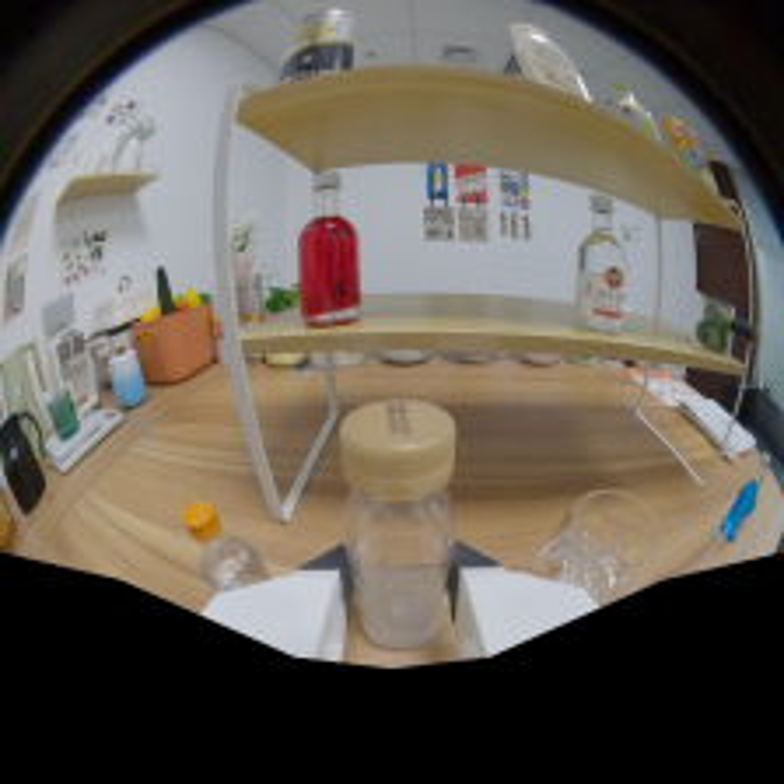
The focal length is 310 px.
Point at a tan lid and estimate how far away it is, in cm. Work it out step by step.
Pixel: (397, 442)
Edge pixels: (341, 449), (453, 449)
Span in pixels = 453 − 341 = 112 px
Physical span ≈ 3.2 cm
Distance from the camera = focal length × physical span ÷ span in pixels = 310 × 3.2 ÷ 112 = 8.9 cm
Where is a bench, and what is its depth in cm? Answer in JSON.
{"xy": [159, 509], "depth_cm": 22.7}
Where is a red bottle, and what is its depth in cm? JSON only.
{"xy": [330, 264], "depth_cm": 16.2}
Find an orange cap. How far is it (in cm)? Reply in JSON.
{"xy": [204, 519], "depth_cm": 11.5}
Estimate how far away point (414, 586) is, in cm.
9.3
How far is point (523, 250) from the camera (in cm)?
172.4
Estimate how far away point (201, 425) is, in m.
0.389
